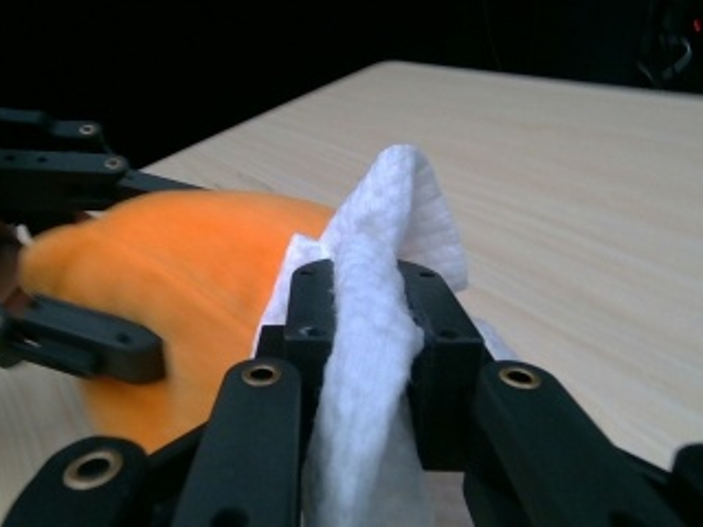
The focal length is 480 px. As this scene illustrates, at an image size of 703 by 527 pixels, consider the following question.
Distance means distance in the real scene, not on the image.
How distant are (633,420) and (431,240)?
136mm

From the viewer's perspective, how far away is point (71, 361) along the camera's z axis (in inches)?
4.54

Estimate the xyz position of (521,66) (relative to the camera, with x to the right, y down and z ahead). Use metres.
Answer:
(0.522, -0.608, 1.514)

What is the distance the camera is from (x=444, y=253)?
13.3 centimetres

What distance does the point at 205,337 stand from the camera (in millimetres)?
104

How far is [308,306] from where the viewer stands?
0.273 feet

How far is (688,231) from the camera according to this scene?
29.0 centimetres

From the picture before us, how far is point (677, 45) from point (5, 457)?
1.954 metres

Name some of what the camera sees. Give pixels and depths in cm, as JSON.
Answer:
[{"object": "white wipe", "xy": [387, 231], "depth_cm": 10.0}]

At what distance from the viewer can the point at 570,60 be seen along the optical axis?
1.482 metres

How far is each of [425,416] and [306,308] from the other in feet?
0.085

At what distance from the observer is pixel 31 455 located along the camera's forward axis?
0.223 metres

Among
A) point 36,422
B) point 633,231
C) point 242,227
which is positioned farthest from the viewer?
point 633,231

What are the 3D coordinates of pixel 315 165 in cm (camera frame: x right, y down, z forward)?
(-3.4, -8.9, 43.5)

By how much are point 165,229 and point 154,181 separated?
0.048 m

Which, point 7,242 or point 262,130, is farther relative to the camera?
point 262,130

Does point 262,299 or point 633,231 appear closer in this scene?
point 262,299

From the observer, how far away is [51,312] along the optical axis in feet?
0.401
